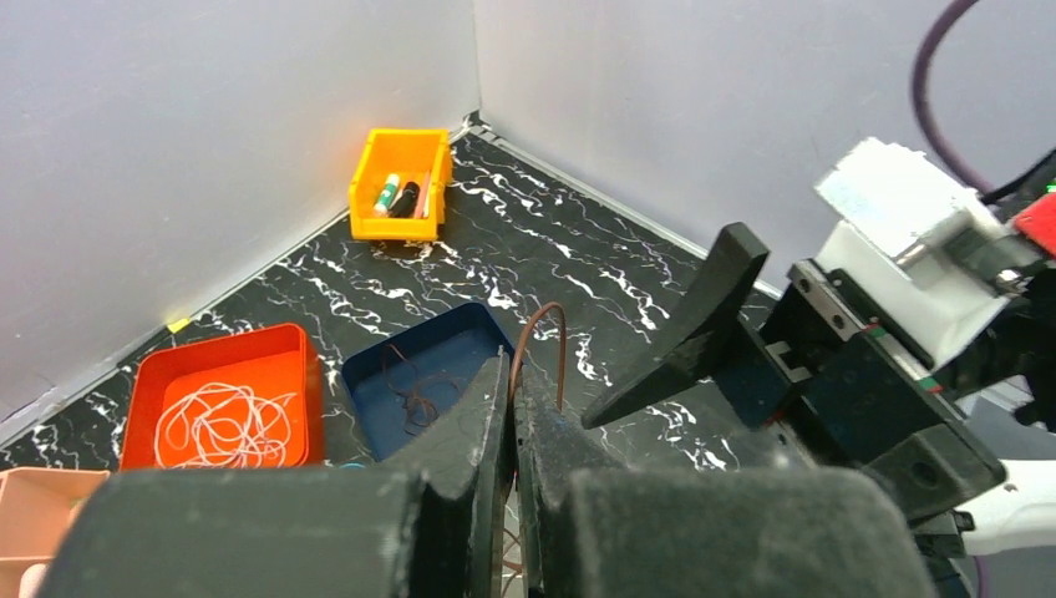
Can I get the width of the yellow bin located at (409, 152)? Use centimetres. Approx. 13.3 centimetres
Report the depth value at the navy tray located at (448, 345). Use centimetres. Approx. 67.1 centimetres
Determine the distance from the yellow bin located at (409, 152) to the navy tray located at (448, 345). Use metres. Approx. 0.341 metres
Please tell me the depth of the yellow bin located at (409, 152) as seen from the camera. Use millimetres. Approx. 835 millimetres
